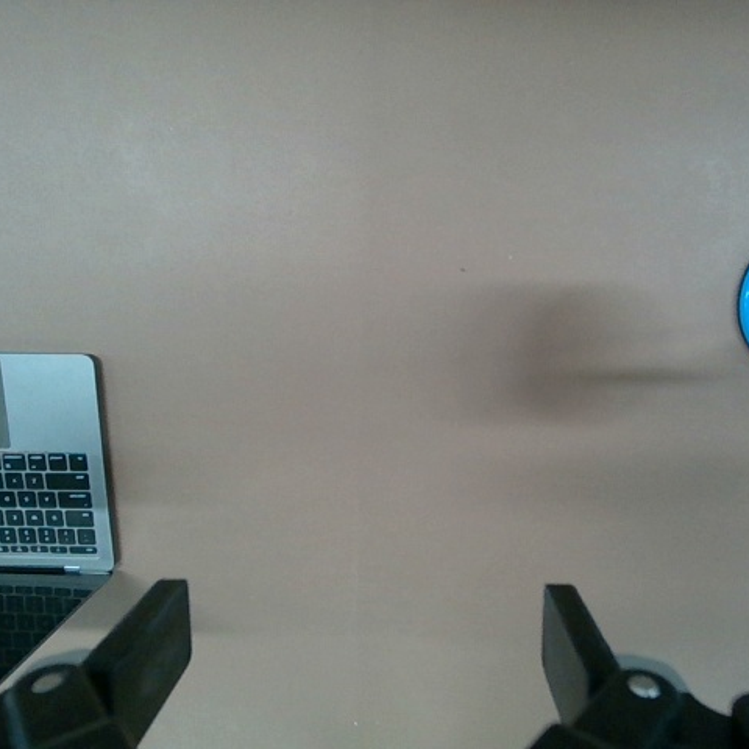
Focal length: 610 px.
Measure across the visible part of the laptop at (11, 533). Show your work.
Actual size: about 26.4 cm
Edge pixels: (11, 353), (11, 670)
Size in the image = 670 - 353 = 317 px
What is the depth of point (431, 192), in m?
0.512
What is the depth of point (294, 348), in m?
0.538
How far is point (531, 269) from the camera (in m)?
0.522
